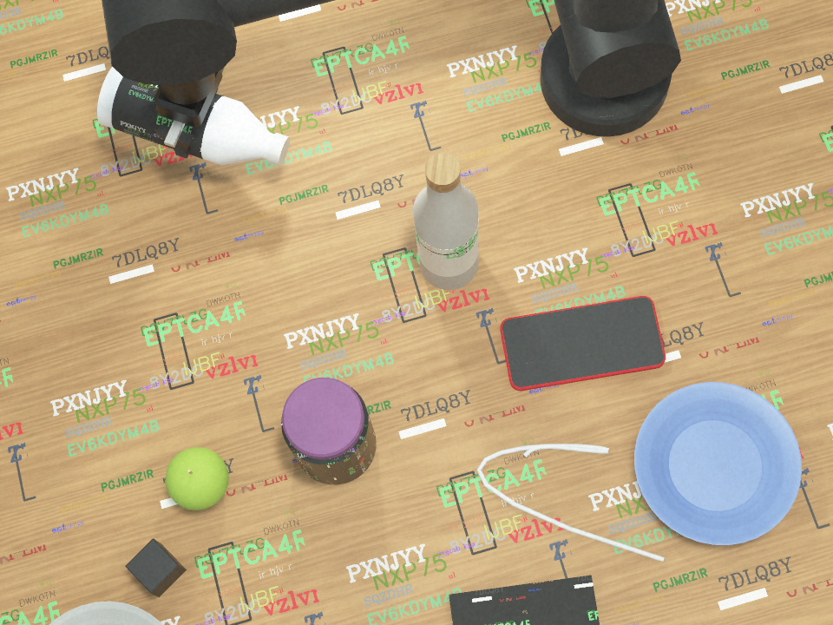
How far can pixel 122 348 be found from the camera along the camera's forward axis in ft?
4.55

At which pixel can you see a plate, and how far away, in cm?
(718,463), 131.8 cm

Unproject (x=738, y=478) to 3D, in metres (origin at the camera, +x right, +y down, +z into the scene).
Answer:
(0.306, 0.158, 1.313)

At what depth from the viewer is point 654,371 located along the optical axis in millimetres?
1353

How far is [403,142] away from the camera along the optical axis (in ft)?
4.73

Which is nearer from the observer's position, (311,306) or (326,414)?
(326,414)

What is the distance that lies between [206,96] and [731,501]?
619mm

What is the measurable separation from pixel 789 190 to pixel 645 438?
0.31 metres

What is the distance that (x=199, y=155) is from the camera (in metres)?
1.35

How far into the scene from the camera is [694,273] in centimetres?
138.3

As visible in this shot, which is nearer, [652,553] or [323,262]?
[652,553]

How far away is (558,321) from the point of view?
136.5 cm

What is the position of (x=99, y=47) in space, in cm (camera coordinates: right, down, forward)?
(-34.3, -28.7, 149.4)

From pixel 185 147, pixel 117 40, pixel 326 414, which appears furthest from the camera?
pixel 185 147

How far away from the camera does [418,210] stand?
125.3 centimetres

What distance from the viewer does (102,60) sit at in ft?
4.89

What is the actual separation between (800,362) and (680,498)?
0.18 meters

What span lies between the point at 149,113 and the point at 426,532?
0.48m

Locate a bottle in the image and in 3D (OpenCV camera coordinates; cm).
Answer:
(446, 226), at (2.7, -7.8, 124.2)
